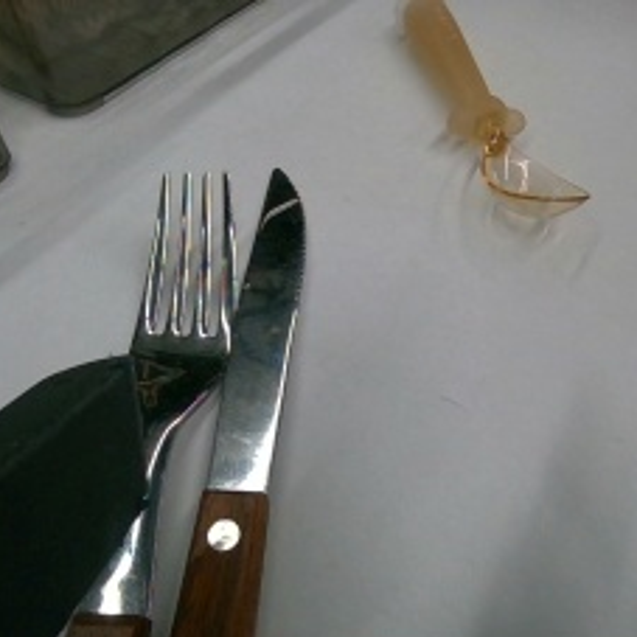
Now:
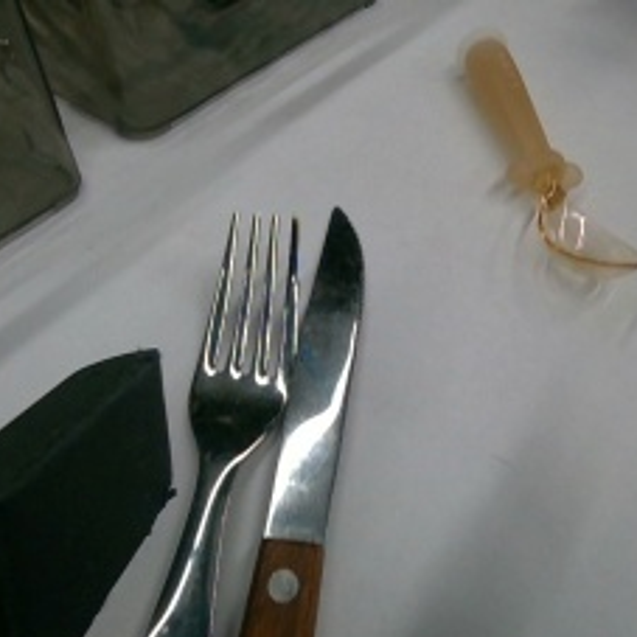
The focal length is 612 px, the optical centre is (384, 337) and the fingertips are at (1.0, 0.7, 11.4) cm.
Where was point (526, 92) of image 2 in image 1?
[464, 43]
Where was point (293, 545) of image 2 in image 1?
[234, 495]
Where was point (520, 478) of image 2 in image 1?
[473, 420]
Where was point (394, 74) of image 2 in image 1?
[333, 37]
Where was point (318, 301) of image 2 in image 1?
[259, 259]
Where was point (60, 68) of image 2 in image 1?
out of view
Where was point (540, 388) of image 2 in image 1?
[490, 330]
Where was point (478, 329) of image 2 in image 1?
[424, 277]
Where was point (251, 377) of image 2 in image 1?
[191, 335]
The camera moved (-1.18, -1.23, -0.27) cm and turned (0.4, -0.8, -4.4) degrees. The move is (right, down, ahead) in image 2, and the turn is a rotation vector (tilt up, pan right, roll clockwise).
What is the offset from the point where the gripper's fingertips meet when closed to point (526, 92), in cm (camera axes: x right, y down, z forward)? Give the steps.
Match in image 1: (464, 43)
Lens distortion: small
Corrected for the turn = (464, 43) rotated by (-0.4, 0.8, 4.4) degrees = (495, 55)
Disparity in y = 55 - 92 = -37 px
Pixels from centre = 55 - 337 = -282 px
Depth = (focal length · move down - pixels from centre · move ahead) / disparity = (612 · (-1.23) - (-282) · (-0.27)) / (-37) = (-752.76 - 76.14) / (-37) = -828.9 / (-37) = 22.4 cm
Right of the camera = (x - centre x) · depth / focal length = (526 - 384) · 22.4 / 612 = 5.2 cm
Down from the camera = (y - centre y) · depth / focal length = (92 - 337) · 22.4 / 612 = -9.0 cm
From the fingertips = (right, down, depth) - fingertips = (5.2, -9.0, 22.4) - (1.0, 0.7, 11.4) = (4.2, -9.7, 11.0) cm
Between the fingers? no
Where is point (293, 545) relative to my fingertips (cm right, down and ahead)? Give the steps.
Match in image 1: (234, 495)
Lens distortion: small
Corrected for the turn = (234, 495) rotated by (-0.4, 0.8, 4.4) degrees = (231, 487)
Disparity in x = 231 - 293 = -62 px
Pixels from centre = 231 - 384 = -153 px
Depth = (focal length · move right - pixels from centre · move ahead) / disparity = (612 · (-1.18) - (-153) · (-0.27)) / (-62) = (-722.16 - 41.31) / (-62) = -763.47 / (-62) = 12.3 cm
Right of the camera = (x - centre x) · depth / focal length = (293 - 384) · 12.3 / 612 = -1.8 cm
Down from the camera = (y - centre y) · depth / focal length = (545 - 337) · 12.3 / 612 = 4.2 cm
From the fingertips = (right, down, depth) - fingertips = (-1.8, 4.2, 12.3) - (1.0, 0.7, 11.4) = (-2.8, 3.5, 0.9) cm
Between the fingers? no
